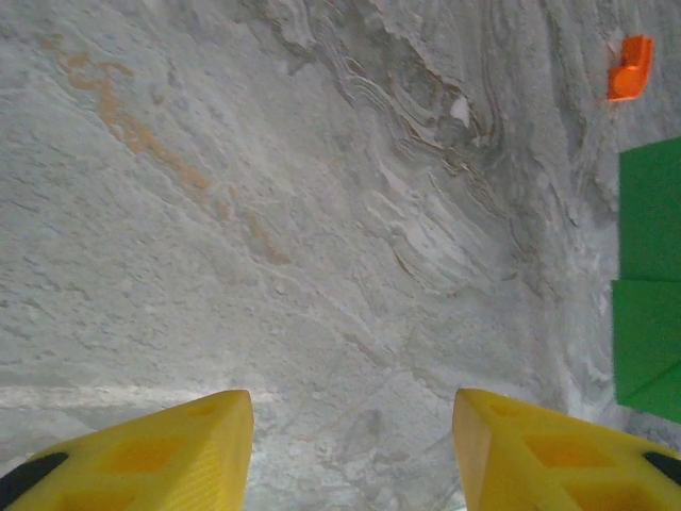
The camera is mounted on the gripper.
I want to know how far the spot at pixel [48, 215] is from the camera. Give it in cm. Round it. Write numbers in words.

fourteen centimetres

Depth ordering question: the spot at pixel [21, 274] in front of the spot at pixel [603, 148] relative to the camera? Return a boolean.

true

What's the length of the vector from the spot at pixel [21, 274] to the spot at pixel [253, 242]? Give it in cm. Round it. Write numbers in words.

nine centimetres

